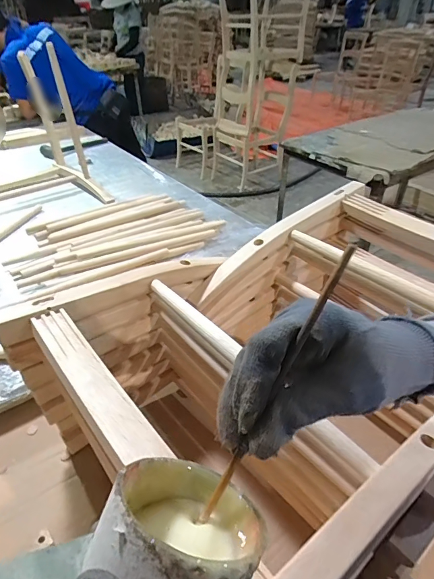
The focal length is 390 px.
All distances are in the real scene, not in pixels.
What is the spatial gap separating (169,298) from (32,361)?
20.6 centimetres

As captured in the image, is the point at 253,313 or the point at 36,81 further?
the point at 36,81

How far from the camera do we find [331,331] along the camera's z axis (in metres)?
0.200

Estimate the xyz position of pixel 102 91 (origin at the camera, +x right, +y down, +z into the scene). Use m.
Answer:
(-0.716, -1.240, 2.437)

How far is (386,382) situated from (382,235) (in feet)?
2.025

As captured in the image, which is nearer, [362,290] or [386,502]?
[386,502]

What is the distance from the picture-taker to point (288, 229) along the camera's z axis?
2.442 feet

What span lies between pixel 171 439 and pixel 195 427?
0.162 feet

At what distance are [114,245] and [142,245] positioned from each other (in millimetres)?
73

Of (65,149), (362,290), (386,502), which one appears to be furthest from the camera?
(65,149)

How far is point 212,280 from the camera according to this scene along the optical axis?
2.206 ft

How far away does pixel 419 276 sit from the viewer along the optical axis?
746mm

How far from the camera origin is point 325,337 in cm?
19.9

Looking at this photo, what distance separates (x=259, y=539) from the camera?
0.649ft

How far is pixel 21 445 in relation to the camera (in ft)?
2.328

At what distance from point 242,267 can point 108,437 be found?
0.398m

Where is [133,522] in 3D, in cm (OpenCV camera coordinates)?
(-3.7, 10.3, 17.1)

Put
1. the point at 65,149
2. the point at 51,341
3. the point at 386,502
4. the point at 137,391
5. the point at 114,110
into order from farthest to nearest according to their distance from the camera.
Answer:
the point at 114,110, the point at 65,149, the point at 137,391, the point at 51,341, the point at 386,502

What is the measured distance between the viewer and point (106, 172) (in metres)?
1.737

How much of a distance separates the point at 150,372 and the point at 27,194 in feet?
3.620

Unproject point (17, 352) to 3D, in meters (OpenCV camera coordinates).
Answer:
(-0.266, 0.084, 0.518)

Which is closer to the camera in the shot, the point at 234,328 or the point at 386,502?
the point at 386,502

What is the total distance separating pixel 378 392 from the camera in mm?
206
